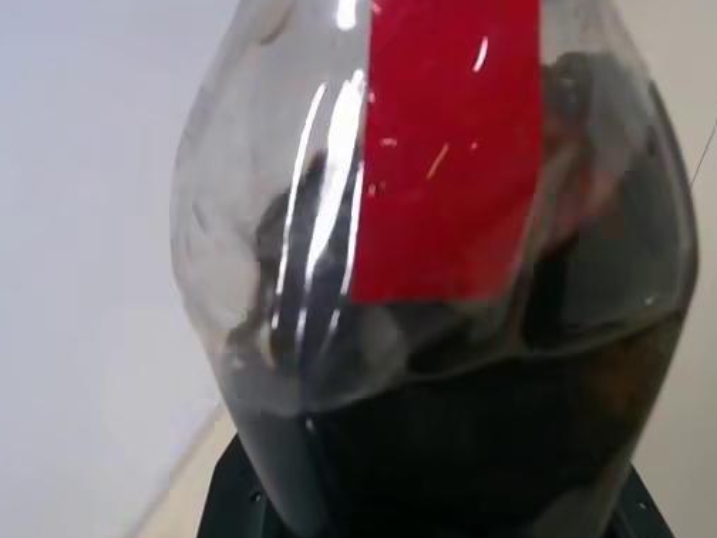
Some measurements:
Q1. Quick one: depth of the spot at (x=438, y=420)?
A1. The camera is 3.0 in from the spot at (x=438, y=420).

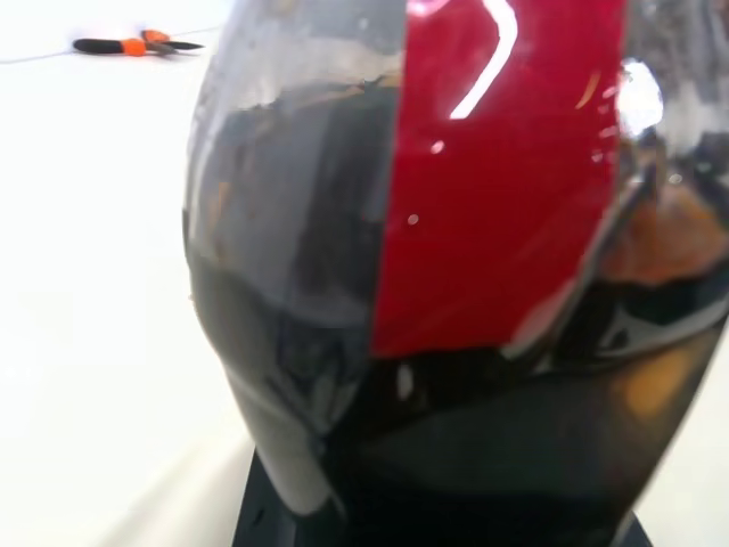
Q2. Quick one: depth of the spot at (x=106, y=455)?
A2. The camera is 5.0 in from the spot at (x=106, y=455).

